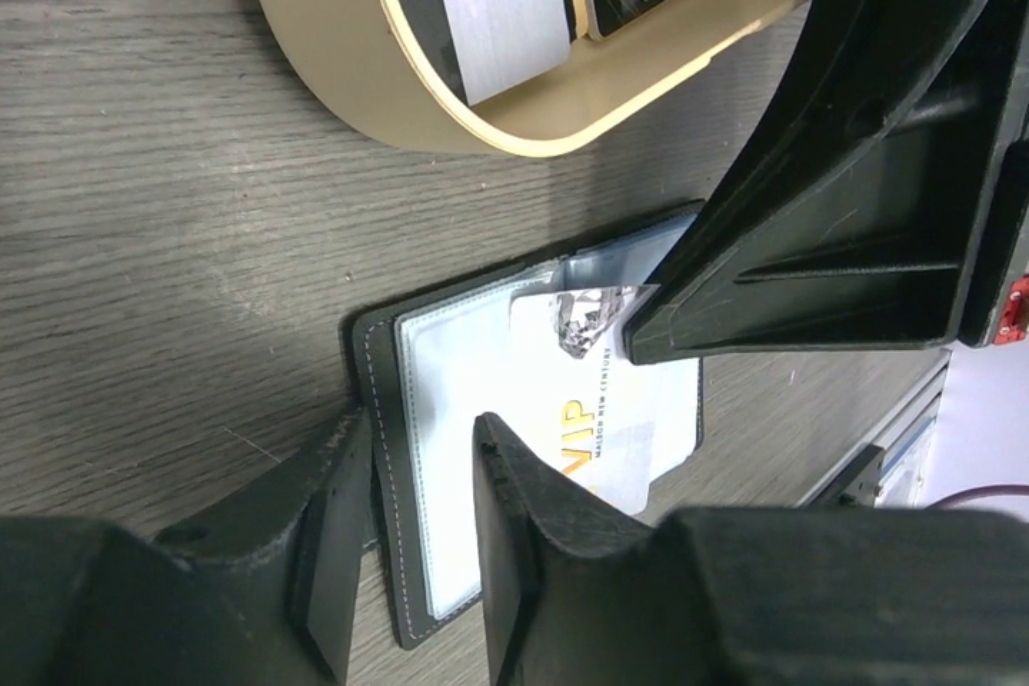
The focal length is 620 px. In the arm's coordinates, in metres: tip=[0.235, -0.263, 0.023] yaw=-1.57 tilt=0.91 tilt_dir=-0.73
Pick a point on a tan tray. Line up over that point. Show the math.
Tan tray: at (349, 43)
Where the gripper would land: (407, 416)
Gap right in the picture: about -0.032 m
Gap up in the picture: about 0.075 m
Picture right, in the arm's axes = (cos(yaw), sin(yaw)) = (cos(-1.57), sin(-1.57)) = (0.001, -1.000)
Picture up, in the arm's axes = (-sin(yaw), cos(yaw)) = (1.000, 0.001)
Move = gap right * picture right + gap up * picture up = -0.032 * (0.001, -1.000) + 0.075 * (1.000, 0.001) = (0.075, 0.032) m
Target = tip + move = (0.235, -0.263) + (0.075, 0.032) = (0.310, -0.231) m
Distance to move = sqrt(0.075^2 + 0.032^2) = 0.082 m
Lined up already (within 0.02 m)? 0.082 >= 0.02, so no
